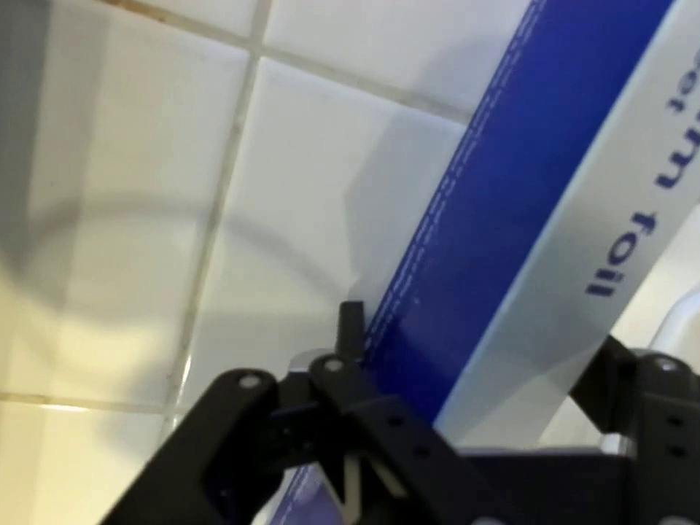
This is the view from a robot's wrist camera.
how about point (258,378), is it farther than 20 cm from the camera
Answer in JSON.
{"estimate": false}

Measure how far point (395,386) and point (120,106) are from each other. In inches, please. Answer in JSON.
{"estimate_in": 3.7}

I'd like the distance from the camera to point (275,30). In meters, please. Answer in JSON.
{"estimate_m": 0.129}

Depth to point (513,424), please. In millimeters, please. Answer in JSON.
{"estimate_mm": 124}

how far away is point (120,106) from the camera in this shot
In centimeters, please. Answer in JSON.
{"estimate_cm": 12.8}

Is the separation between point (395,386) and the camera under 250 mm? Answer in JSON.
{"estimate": true}

